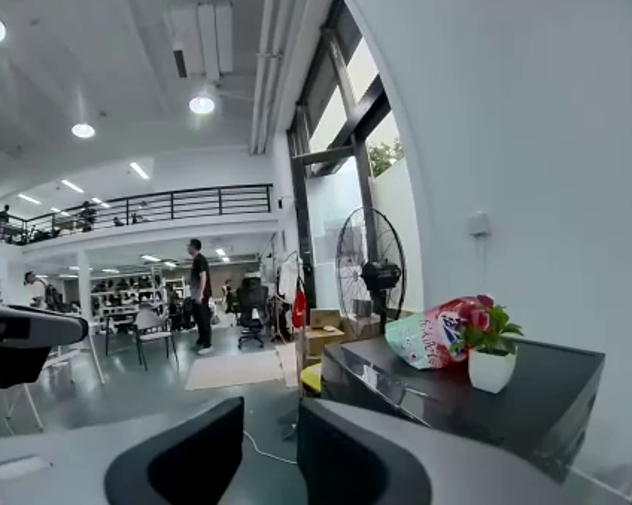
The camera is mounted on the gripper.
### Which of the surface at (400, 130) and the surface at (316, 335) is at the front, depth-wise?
the surface at (400, 130)

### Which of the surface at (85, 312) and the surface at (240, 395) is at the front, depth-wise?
the surface at (240, 395)

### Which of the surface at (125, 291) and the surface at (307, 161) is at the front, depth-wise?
the surface at (307, 161)

